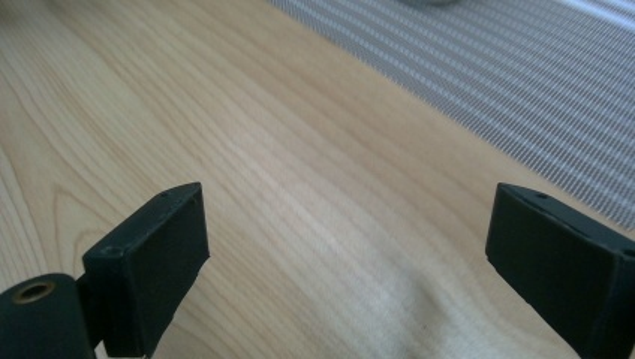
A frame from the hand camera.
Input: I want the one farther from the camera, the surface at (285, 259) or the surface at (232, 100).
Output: The surface at (232, 100).
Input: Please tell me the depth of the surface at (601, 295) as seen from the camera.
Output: 6.2 centimetres.
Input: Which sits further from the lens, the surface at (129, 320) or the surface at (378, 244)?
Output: The surface at (378, 244).
